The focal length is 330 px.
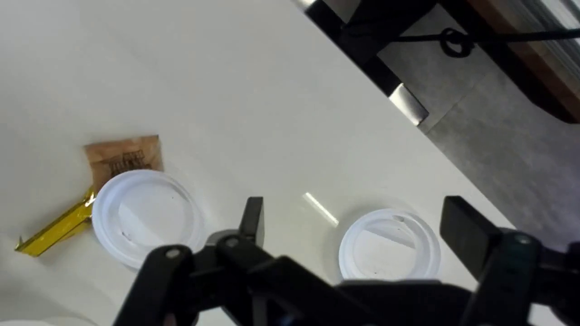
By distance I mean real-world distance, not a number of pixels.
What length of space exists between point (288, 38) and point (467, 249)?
22.9 cm

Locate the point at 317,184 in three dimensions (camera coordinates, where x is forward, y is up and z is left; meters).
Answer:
(0.310, -0.018, -0.024)

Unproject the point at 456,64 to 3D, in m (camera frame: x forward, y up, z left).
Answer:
(1.135, 0.342, -0.563)

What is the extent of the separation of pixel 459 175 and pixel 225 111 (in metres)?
0.225

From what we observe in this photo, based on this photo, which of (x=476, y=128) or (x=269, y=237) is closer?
(x=269, y=237)

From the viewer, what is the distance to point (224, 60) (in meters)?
0.297

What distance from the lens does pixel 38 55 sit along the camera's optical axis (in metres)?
0.295

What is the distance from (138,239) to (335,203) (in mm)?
185

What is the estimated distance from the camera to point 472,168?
1164mm

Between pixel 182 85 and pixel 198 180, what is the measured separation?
8.8cm

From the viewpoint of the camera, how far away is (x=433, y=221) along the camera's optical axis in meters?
0.316

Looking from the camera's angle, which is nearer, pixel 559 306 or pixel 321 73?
pixel 559 306

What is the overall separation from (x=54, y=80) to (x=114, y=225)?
5.54 inches

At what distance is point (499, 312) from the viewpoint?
0.074 m

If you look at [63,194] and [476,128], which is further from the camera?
[476,128]

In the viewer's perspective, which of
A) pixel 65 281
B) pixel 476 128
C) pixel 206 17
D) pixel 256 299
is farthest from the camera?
pixel 476 128

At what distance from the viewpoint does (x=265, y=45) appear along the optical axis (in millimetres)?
296

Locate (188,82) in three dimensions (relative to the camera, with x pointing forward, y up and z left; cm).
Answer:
(29.9, 7.4, 9.3)

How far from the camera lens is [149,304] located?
8.5cm

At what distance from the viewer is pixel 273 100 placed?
30.1cm

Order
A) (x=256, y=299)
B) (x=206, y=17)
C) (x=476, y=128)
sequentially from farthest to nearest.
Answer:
(x=476, y=128)
(x=206, y=17)
(x=256, y=299)

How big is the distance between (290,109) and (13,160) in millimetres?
258

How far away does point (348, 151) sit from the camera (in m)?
0.307
